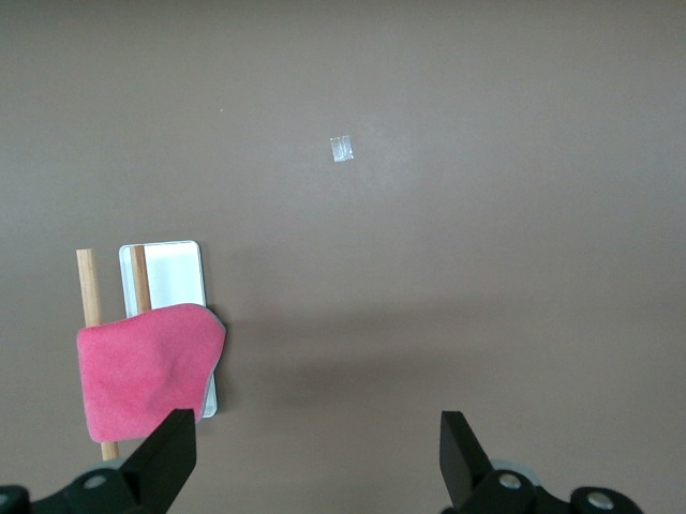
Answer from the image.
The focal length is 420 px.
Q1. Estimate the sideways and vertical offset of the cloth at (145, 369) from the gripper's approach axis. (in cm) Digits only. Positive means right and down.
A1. -20.5, 7.8

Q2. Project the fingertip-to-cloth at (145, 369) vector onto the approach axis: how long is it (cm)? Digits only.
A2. 27.1

